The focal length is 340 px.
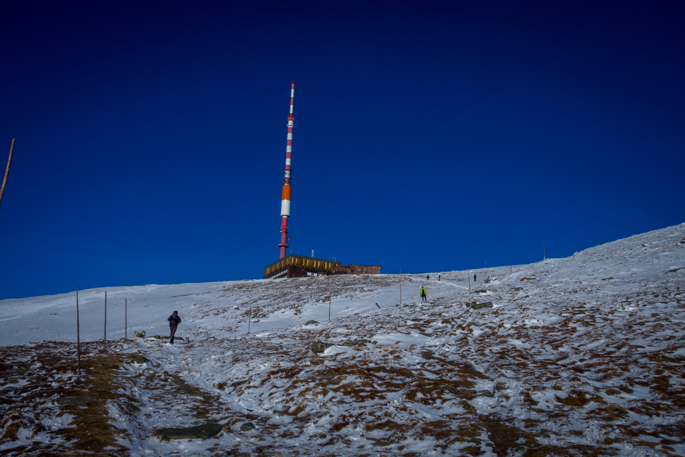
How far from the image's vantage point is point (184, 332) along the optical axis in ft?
79.6

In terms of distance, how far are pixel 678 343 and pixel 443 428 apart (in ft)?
28.7

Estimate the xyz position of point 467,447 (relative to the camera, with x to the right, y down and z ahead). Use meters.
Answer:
(2.30, 4.04, 6.25)

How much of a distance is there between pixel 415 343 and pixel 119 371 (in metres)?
11.3

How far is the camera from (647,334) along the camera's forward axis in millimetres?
11742

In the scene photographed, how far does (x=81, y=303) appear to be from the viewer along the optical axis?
45219 millimetres

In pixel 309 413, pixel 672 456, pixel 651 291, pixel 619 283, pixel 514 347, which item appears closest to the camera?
pixel 672 456

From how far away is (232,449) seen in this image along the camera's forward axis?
255 inches

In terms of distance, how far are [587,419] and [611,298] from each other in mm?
14738

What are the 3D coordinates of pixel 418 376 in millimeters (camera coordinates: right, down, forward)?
(2398, 4667, 10719)

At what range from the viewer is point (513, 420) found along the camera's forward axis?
7316 millimetres

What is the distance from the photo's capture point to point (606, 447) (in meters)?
5.71

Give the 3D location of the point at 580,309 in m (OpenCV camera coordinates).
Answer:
(11.92, 4.04, 16.95)

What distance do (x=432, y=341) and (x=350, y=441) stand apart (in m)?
9.40

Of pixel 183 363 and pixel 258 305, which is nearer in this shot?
pixel 183 363

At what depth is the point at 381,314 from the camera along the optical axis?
23.3 meters

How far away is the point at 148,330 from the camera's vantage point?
997 inches

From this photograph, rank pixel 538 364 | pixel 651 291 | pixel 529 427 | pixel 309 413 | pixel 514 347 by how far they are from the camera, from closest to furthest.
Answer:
pixel 529 427 < pixel 309 413 < pixel 538 364 < pixel 514 347 < pixel 651 291

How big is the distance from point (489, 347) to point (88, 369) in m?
14.5

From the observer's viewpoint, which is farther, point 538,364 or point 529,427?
point 538,364

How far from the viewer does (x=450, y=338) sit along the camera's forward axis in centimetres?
1558

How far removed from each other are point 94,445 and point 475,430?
7283 millimetres

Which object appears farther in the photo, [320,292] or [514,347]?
[320,292]
